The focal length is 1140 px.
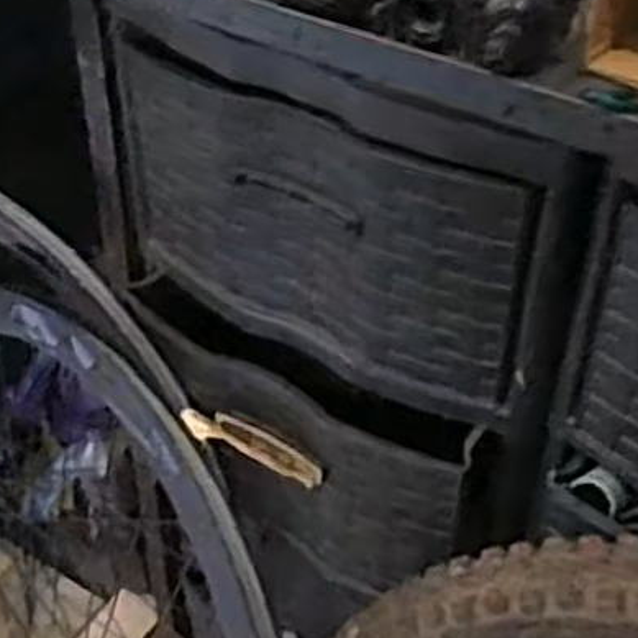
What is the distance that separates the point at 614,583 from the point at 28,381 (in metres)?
0.756

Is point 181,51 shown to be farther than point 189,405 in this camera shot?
No

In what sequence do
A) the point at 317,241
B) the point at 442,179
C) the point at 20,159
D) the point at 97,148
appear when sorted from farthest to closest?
the point at 20,159 → the point at 97,148 → the point at 317,241 → the point at 442,179

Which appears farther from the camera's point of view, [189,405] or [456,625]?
[189,405]

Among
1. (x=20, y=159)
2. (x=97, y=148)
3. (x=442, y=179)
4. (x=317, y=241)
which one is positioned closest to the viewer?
(x=442, y=179)

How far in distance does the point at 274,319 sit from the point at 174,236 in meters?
0.097

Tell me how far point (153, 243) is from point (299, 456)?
7.55 inches

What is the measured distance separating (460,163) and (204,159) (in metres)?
0.197

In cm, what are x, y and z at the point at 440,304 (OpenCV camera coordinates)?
(7.5, -1.0, 71.1)

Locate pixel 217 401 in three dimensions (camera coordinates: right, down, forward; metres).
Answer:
(-0.075, 0.060, 0.837)

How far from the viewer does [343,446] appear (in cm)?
80.0

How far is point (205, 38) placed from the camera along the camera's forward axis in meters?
0.680

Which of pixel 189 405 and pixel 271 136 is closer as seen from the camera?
pixel 271 136

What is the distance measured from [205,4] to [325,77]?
0.295 ft

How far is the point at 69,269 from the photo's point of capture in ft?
2.851

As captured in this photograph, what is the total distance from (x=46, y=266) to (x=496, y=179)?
0.404 metres

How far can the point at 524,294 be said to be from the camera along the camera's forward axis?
2.224ft

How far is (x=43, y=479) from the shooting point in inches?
50.19

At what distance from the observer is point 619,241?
0.621m

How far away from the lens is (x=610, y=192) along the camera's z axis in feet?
2.049

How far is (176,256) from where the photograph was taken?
0.841 meters

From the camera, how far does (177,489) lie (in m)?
0.728

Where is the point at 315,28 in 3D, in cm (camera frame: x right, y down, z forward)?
(-0.2, -16.4, 63.6)
